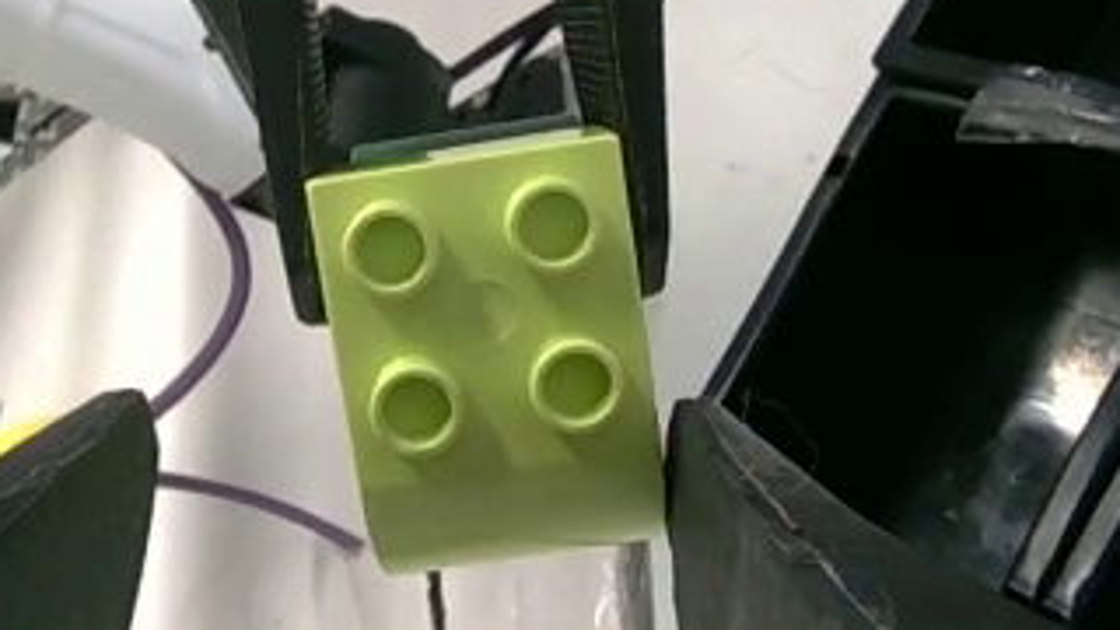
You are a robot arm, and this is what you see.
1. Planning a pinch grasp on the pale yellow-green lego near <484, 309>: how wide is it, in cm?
3.1 cm
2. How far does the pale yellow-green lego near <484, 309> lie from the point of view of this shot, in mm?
139 mm
